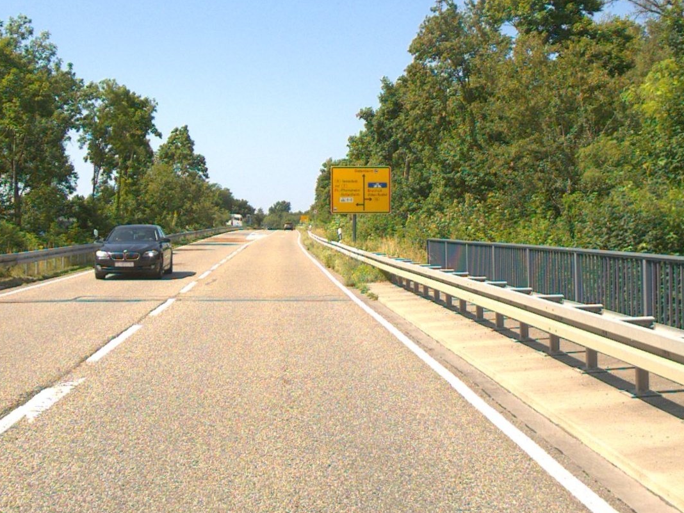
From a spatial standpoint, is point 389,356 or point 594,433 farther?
point 389,356

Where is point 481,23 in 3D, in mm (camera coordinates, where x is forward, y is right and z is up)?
(45919, 6180, 9875)

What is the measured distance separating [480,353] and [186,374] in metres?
3.27

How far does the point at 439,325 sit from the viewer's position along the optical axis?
14343 millimetres

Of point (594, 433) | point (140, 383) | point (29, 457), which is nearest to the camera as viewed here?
point (29, 457)

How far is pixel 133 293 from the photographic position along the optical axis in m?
21.8

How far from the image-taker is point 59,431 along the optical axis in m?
7.23

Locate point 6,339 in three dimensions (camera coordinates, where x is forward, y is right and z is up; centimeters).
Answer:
(1299, -426, -100)

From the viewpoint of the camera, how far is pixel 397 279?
84.1 ft

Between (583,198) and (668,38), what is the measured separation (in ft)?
17.3

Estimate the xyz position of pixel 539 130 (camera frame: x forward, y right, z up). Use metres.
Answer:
(34.98, 6.64, 4.02)

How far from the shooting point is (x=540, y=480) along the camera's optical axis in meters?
6.12

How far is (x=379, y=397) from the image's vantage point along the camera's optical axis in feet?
29.6

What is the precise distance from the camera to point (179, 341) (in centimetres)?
1285

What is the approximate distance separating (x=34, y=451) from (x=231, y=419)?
1.65m

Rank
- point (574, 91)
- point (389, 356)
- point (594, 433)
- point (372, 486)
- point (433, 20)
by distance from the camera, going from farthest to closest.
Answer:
point (433, 20) > point (574, 91) > point (389, 356) > point (594, 433) > point (372, 486)

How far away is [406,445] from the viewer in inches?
278

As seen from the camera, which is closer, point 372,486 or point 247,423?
point 372,486

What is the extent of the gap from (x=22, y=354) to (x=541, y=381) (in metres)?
5.77

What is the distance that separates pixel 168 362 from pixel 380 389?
2.70 meters

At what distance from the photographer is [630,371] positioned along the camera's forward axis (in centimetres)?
962

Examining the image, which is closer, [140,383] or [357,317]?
[140,383]

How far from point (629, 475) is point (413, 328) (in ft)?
27.7
